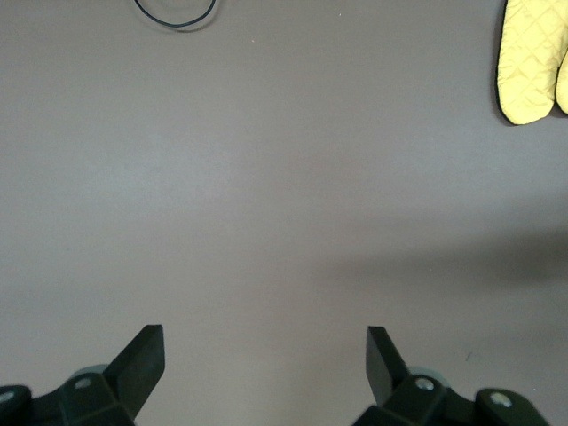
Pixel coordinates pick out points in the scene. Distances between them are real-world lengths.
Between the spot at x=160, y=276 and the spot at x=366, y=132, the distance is 44.5 cm.
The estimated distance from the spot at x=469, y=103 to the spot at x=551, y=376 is 52.4 cm.
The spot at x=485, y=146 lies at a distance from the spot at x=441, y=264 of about 22.2 cm.
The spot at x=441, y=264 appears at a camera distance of 61.6 cm.
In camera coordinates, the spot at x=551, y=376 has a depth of 63.3 cm.
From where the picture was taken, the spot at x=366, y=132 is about 59.9 cm away.
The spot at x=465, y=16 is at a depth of 58.6 cm.
